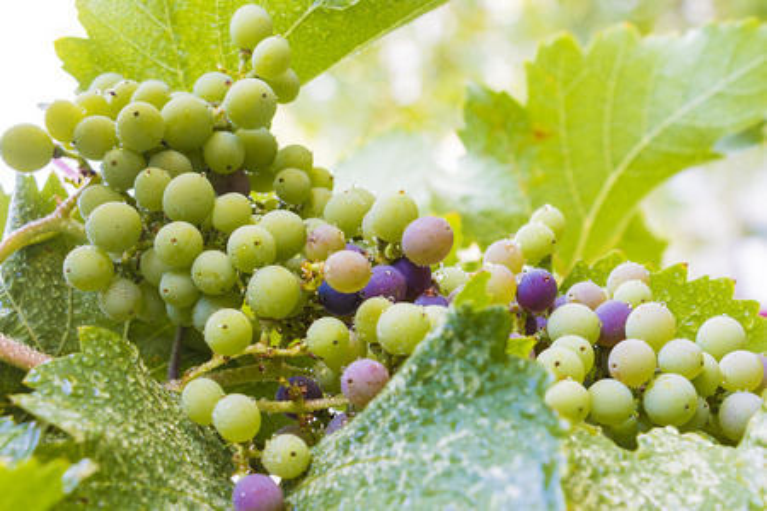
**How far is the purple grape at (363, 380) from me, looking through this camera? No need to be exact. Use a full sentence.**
The purple grape at (363, 380) sits 23 cm from the camera.

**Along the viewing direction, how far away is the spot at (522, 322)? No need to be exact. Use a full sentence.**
From where the picture was taken, the spot at (522, 322) is about 26 cm away.

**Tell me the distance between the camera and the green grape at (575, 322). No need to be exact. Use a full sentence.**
The camera sees the green grape at (575, 322) at a depth of 26 cm.

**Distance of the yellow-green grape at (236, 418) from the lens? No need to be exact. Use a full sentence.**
The yellow-green grape at (236, 418) has a depth from the camera of 24 cm.

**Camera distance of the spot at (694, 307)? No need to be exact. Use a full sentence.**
Relative to the camera, the spot at (694, 307) sits at a depth of 29 cm.

